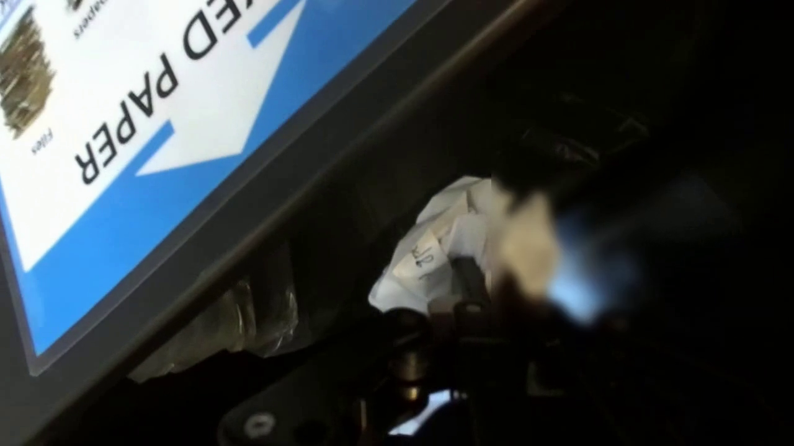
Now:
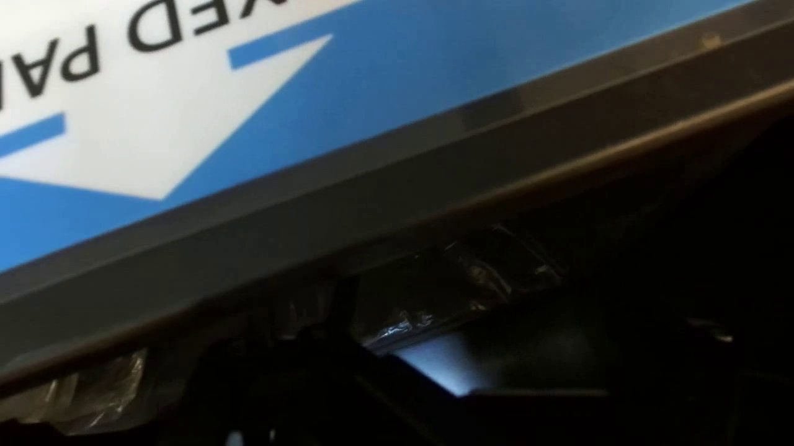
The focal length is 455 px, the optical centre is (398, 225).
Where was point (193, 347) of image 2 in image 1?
[329, 280]
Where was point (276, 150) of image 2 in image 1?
[297, 92]
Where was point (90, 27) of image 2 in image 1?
[163, 55]
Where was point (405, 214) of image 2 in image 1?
[391, 104]
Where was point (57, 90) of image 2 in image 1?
[160, 106]
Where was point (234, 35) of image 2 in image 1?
[247, 23]
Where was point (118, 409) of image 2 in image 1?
[290, 332]
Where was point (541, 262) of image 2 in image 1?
[624, 119]
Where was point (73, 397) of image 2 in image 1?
[256, 328]
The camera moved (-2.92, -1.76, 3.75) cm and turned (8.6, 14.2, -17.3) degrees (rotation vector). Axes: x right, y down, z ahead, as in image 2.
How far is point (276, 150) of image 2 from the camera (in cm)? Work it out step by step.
Same point in image 1: (297, 92)
Lens distortion: small
Corrected for the turn = (297, 92) rotated by (-8.6, -14.2, 17.3) degrees = (215, 113)
Parallax in x = 215 - 276 = -61 px
Pixels from centre = 215 - 398 = -183 px
Depth = (focal length * move right - pixels from centre * move ahead) / parallax = (455 * (-2.92) - (-183) * 3.75) / (-61) = (-1328.6 - (-686.25)) / (-61) = -642.35 / (-61) = 10.5 cm
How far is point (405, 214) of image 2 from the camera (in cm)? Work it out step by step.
Same point in image 1: (391, 104)
Lens distortion: small
Corrected for the turn = (391, 104) rotated by (-8.6, -14.2, 17.3) degrees = (305, 158)
Parallax in x = 305 - 405 = -100 px
Pixels from centre = 305 - 398 = -93 px
Depth = (focal length * move right - pixels from centre * move ahead) / parallax = (455 * (-2.92) - (-93) * 3.75) / (-100) = (-1328.6 - (-348.75)) / (-100) = -979.85 / (-100) = 9.8 cm
